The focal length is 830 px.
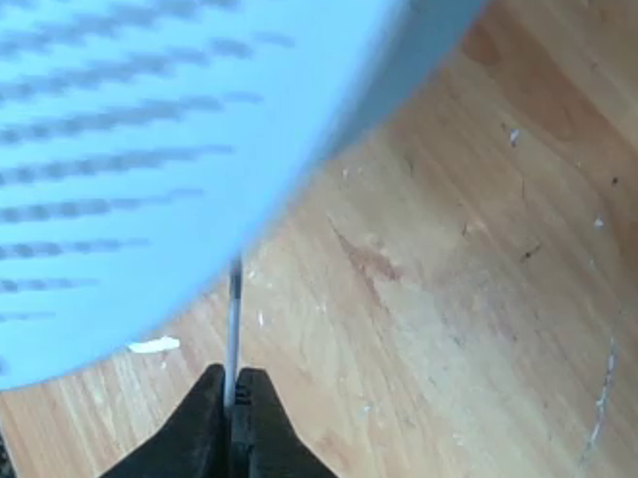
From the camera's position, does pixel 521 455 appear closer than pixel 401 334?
Yes

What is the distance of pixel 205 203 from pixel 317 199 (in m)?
0.155

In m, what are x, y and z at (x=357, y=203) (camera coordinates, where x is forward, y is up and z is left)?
(0.231, 0.010, -0.010)

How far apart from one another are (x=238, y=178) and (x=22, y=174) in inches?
1.07

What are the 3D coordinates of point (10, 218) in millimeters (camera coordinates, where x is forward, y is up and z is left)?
(96, 2, 37)

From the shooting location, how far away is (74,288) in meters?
0.098

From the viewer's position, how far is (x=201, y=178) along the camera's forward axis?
0.278 feet

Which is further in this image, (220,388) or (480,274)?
(480,274)

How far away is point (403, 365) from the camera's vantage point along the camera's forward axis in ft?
0.720

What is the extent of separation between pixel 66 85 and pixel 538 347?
0.141 metres

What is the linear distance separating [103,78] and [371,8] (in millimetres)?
29

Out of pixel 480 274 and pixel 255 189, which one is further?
pixel 480 274

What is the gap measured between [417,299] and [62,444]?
179mm

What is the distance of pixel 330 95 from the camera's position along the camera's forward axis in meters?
0.076

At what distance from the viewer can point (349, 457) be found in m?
0.230

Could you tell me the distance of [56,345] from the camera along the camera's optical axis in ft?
0.341

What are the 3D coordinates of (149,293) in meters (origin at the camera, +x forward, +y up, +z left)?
(0.095, -0.006, 0.020)

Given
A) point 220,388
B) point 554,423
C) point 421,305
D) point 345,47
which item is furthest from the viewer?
point 421,305

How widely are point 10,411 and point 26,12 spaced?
11.89 inches

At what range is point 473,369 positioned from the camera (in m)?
0.206

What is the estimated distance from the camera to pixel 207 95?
8.0cm

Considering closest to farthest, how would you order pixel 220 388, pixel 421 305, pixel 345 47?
pixel 345 47 < pixel 220 388 < pixel 421 305

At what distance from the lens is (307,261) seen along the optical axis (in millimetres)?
243
